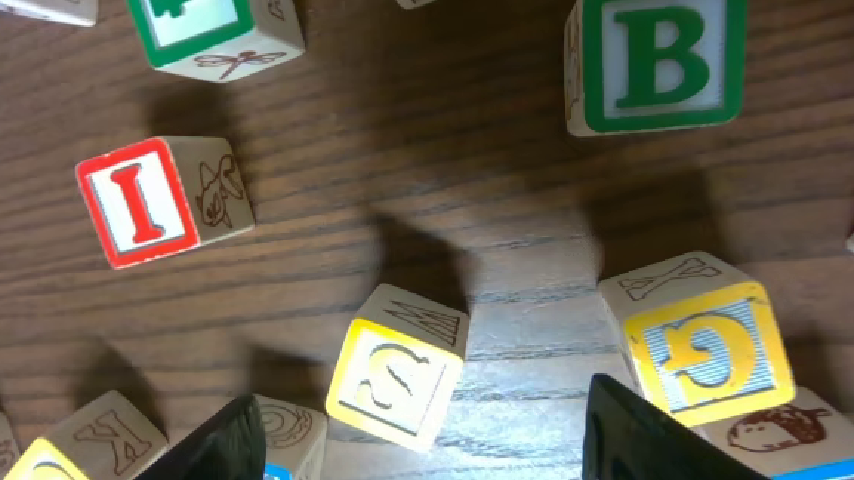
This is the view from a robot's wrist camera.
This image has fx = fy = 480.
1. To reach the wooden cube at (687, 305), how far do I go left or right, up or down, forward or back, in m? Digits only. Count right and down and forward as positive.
(+0.061, -0.017, +0.020)
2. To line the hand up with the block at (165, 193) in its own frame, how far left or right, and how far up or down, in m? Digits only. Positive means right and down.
(-0.063, -0.034)
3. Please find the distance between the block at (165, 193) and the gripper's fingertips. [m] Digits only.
0.085
